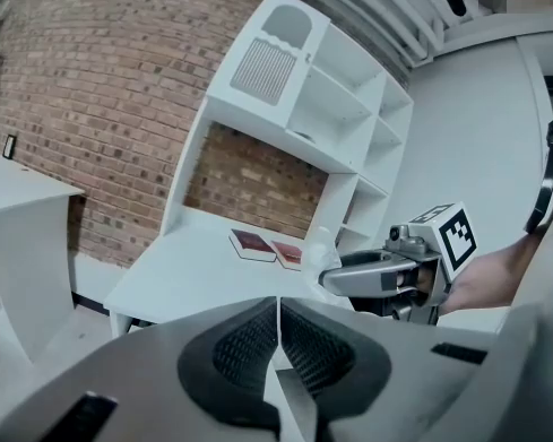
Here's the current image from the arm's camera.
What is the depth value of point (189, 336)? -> around 2.3in
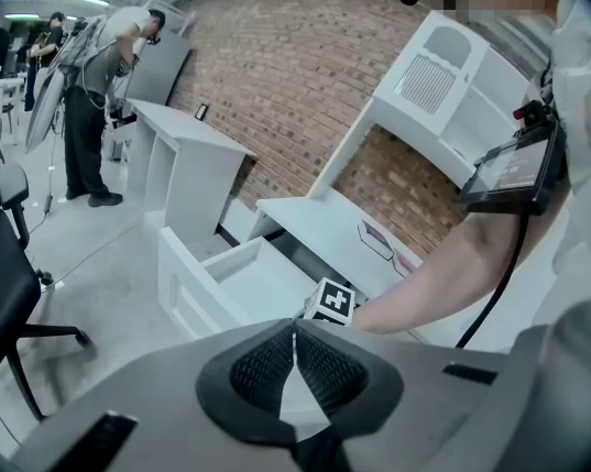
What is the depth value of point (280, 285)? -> around 20.0in
